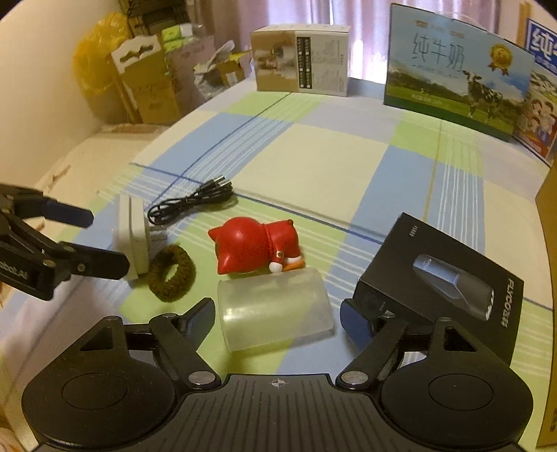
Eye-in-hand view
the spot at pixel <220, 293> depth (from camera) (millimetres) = 174
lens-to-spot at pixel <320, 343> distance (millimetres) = 176
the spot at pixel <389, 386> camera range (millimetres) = 52
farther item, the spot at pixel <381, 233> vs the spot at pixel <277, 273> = spot at pixel <381, 233>
